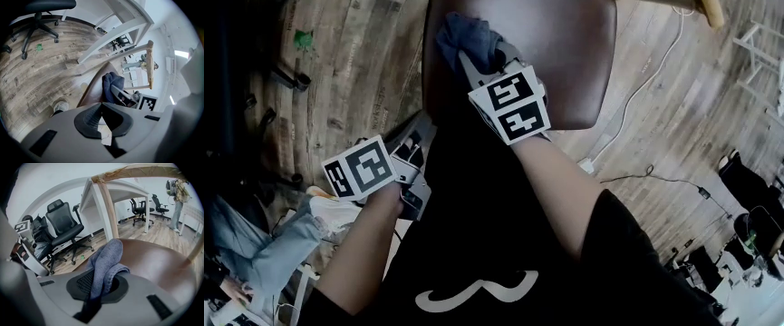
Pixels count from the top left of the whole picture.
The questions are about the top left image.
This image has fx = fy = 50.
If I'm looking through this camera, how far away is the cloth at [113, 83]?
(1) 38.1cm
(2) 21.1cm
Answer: 2
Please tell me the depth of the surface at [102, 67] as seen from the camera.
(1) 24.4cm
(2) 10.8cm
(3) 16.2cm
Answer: 1
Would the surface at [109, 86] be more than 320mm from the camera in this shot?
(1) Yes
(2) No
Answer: 2
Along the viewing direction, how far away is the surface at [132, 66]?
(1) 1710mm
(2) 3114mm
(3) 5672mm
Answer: 1
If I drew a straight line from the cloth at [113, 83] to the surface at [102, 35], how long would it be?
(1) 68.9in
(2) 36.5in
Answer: 1
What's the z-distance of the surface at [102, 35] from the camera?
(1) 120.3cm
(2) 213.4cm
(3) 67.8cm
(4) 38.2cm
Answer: 1
